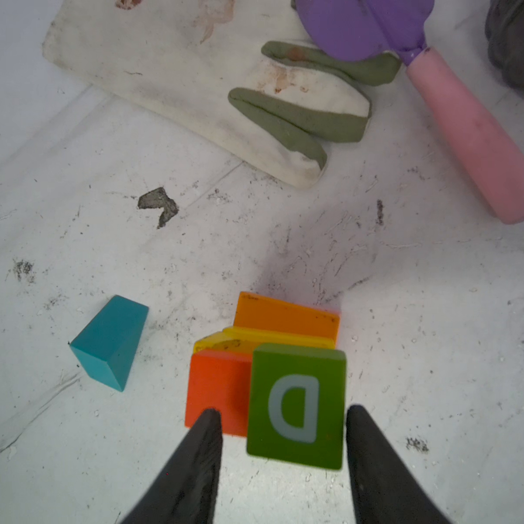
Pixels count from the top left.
Q: in the gripper frame, how should the end effector translate to align with the pink handle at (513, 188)?
A. 12 centimetres left, then 5 centimetres down B. 12 centimetres left, then 5 centimetres up C. 12 centimetres right, then 5 centimetres down D. 12 centimetres right, then 5 centimetres up
D
find the forward offset of the pink handle from the fingertips along the tool axis
A. 5 centimetres B. 9 centimetres
B
Is 4 centimetres more than the distance from the fingertips to the green block at (298, 377)?
A. Yes B. No
A
